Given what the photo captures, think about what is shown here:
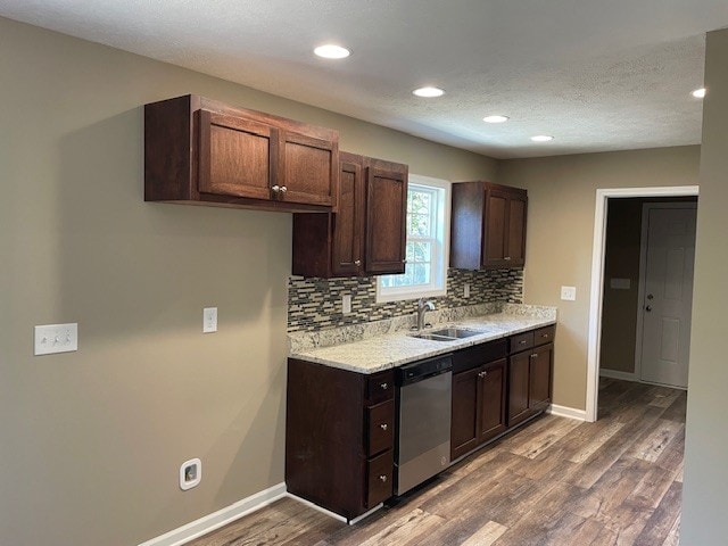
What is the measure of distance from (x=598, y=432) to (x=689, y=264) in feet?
8.38

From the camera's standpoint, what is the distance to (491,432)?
422cm

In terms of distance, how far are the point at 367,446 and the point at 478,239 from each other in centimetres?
216

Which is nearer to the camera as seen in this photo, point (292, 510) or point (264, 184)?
point (264, 184)

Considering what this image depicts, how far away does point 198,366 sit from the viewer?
2.88m

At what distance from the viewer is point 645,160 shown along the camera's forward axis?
461 cm

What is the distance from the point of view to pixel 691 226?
6.05 meters

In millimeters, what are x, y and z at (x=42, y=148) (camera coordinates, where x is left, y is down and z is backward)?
(1290, -500, -2262)

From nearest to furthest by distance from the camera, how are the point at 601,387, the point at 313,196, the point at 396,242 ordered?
the point at 313,196 < the point at 396,242 < the point at 601,387

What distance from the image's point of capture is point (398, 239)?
12.1ft

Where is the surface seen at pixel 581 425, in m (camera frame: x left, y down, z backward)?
(-1.87, 1.31, -4.84)

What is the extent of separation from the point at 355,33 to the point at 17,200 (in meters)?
1.47

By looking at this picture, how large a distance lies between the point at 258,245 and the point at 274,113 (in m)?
0.75

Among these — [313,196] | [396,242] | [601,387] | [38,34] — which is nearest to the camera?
[38,34]

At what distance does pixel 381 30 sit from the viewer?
2139mm

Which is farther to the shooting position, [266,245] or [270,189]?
[266,245]

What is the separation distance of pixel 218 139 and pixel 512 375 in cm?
302

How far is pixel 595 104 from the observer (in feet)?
10.4

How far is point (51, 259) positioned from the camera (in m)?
2.30

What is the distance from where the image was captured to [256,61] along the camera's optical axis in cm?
258

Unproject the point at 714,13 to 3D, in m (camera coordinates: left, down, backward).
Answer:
(-1.19, -0.88, -1.92)

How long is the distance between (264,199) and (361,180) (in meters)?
0.89

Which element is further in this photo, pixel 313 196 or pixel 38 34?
pixel 313 196
